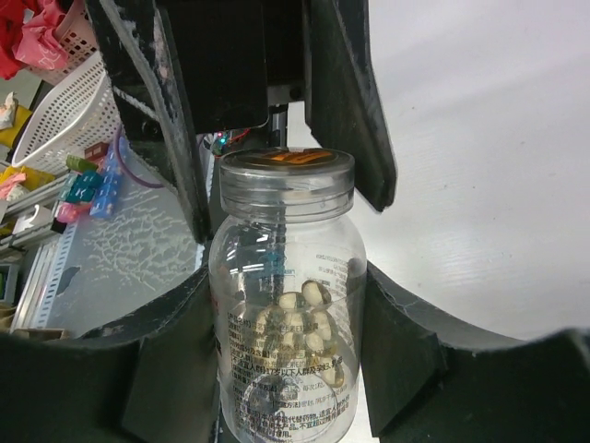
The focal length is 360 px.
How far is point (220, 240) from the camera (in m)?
0.105
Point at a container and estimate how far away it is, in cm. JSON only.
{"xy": [288, 260], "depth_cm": 9.4}
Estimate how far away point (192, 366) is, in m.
0.094
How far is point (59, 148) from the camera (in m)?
0.737
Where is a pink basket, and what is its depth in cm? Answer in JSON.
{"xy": [75, 34], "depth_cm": 75.8}
